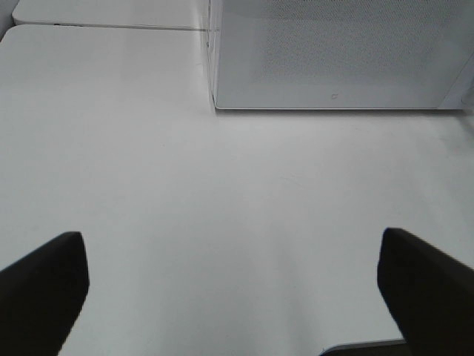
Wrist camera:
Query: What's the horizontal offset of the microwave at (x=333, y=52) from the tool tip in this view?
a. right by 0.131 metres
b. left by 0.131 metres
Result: a. right by 0.131 metres
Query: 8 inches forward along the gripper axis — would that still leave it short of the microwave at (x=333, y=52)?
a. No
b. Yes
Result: b. Yes
